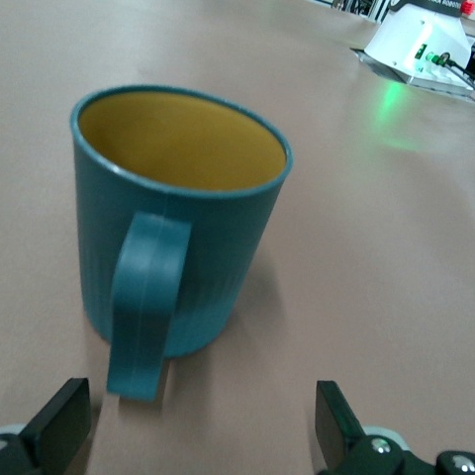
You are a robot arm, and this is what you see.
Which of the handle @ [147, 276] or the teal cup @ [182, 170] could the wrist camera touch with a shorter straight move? the handle
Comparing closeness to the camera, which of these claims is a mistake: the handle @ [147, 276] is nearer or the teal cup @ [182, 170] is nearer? the teal cup is nearer
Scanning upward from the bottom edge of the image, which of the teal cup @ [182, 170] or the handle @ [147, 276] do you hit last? the teal cup
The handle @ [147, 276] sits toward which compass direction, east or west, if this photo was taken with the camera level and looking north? west
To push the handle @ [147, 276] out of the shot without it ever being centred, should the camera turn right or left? right
